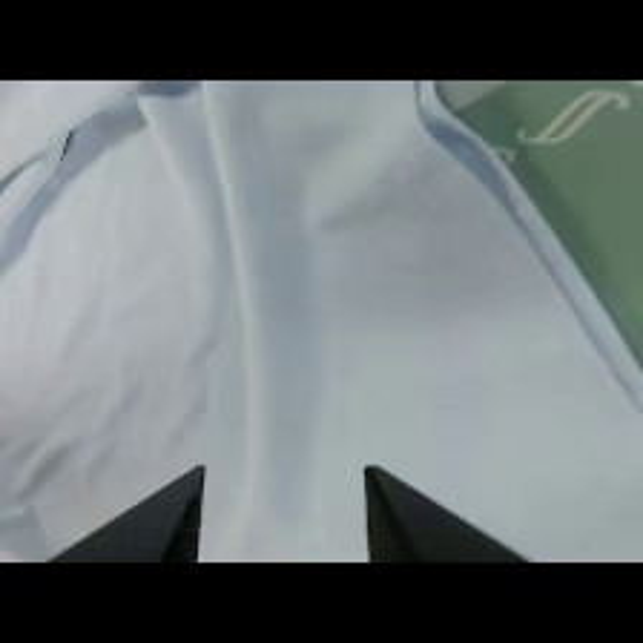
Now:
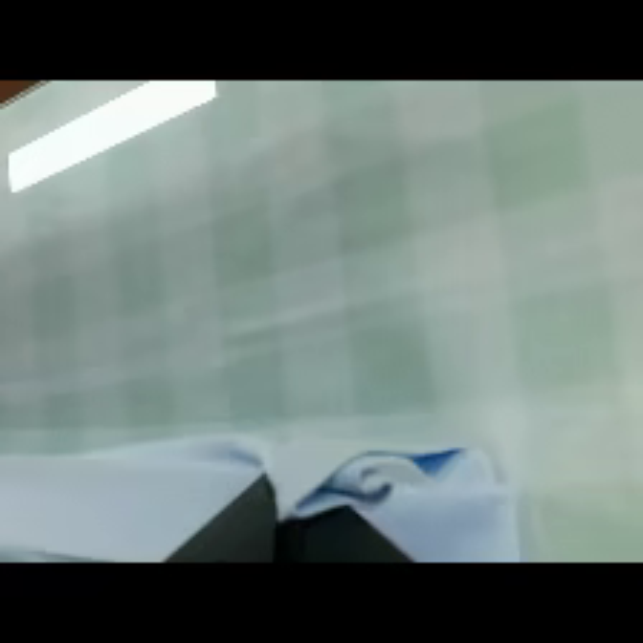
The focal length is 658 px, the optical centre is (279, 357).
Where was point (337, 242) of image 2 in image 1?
out of view
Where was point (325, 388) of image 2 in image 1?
out of view
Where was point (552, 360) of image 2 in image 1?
out of view
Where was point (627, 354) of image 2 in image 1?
out of view
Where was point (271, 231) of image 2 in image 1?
out of view
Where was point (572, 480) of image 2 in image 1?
out of view
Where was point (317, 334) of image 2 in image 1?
out of view
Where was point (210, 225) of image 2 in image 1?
out of view
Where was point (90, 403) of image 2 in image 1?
out of view
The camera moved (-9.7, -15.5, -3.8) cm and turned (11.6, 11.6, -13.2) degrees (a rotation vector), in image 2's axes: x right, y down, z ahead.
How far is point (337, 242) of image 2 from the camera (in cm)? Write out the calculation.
Match in image 1: out of view, so can't triangulate
Estimated depth ≈ 34.1 cm
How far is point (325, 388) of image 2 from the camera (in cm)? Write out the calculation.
Match in image 1: out of view, so can't triangulate
Estimated depth ≈ 34.0 cm
